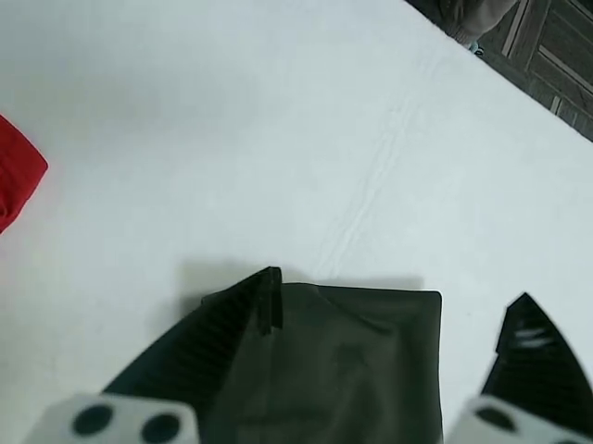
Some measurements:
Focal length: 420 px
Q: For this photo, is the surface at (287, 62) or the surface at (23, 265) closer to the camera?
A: The surface at (23, 265)
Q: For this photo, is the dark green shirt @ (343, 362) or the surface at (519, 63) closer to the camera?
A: The dark green shirt @ (343, 362)
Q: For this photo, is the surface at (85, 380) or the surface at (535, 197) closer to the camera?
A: The surface at (85, 380)
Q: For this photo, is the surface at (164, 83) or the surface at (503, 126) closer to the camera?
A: The surface at (164, 83)
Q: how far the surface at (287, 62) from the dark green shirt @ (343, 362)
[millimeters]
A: 182 millimetres
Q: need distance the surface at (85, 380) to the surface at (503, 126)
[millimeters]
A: 311 millimetres
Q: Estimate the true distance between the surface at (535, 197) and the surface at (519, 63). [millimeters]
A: 1095 millimetres
